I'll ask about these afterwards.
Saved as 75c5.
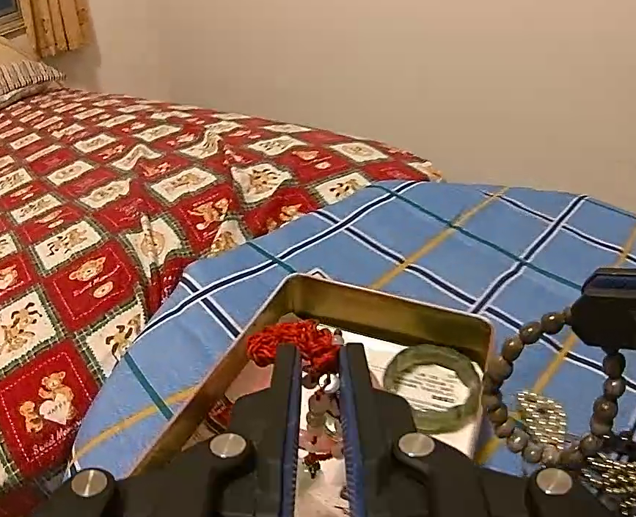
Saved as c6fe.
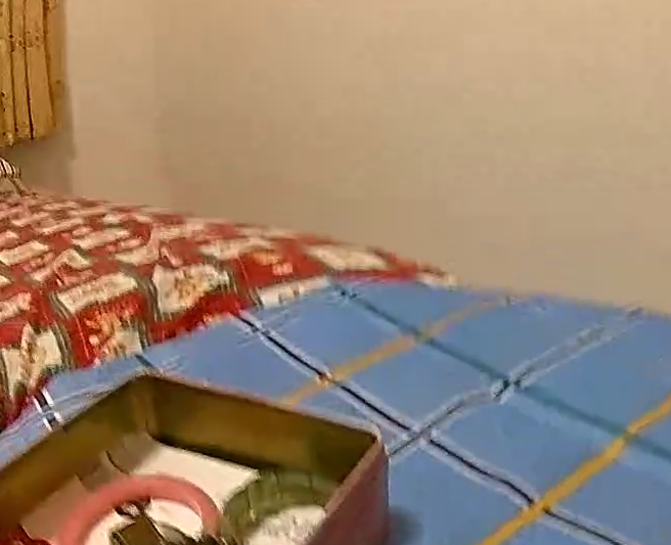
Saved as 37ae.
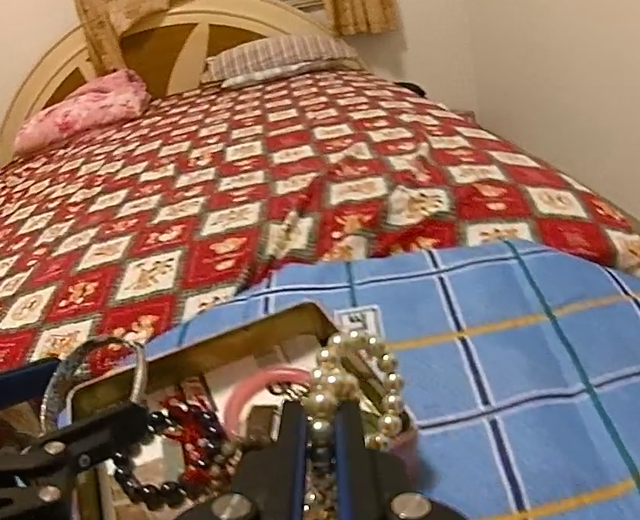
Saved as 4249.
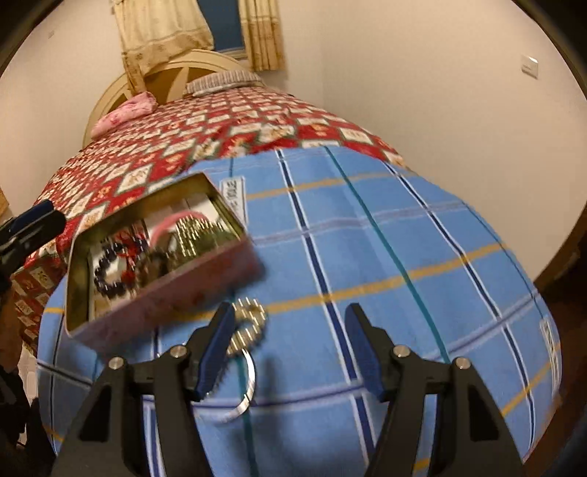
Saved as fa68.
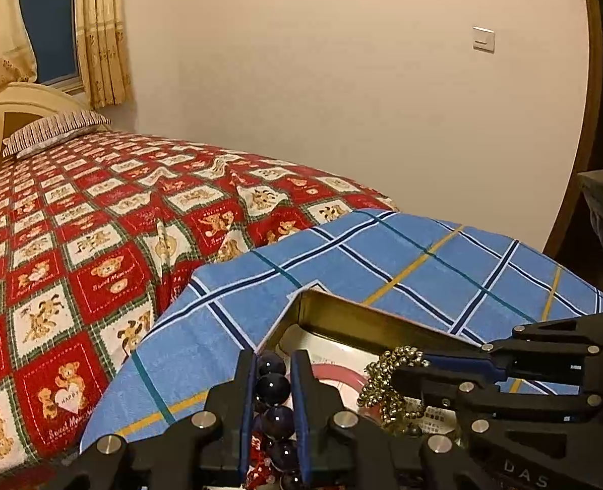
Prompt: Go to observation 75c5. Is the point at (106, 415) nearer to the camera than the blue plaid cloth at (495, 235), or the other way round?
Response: The point at (106, 415)

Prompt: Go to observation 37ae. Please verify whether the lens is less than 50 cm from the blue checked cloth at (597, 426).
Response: Yep

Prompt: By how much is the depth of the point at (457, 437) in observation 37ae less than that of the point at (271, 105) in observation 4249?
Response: 45.6 cm

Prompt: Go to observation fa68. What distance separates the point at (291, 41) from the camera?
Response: 132.7 cm

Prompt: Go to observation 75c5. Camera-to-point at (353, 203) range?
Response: 46.3 cm

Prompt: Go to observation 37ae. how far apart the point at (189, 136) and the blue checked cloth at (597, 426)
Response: 116.2 cm

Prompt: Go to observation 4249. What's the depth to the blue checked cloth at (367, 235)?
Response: 21.8 cm

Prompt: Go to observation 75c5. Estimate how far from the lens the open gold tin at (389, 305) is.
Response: 30.1 cm

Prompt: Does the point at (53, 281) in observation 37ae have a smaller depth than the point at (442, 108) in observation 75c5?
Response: Yep

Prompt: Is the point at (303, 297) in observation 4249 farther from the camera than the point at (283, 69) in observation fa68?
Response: Nope

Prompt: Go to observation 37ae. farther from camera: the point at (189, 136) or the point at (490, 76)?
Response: The point at (490, 76)

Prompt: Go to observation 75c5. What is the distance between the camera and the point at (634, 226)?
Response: 39.5 cm

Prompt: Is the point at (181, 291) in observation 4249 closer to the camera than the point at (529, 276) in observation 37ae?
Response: Yep

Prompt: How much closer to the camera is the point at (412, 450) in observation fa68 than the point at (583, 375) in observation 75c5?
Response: 21.1 cm

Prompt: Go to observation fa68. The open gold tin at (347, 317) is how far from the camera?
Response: 22.1 cm

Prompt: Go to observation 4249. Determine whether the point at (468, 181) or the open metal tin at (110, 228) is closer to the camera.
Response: The open metal tin at (110, 228)

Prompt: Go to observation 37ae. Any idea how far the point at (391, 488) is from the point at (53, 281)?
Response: 62.5 cm

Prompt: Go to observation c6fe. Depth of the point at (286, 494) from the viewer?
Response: 26.9 cm

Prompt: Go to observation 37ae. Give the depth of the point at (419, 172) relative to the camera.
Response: 63.0 cm

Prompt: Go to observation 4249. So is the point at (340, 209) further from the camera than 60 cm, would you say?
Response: Nope

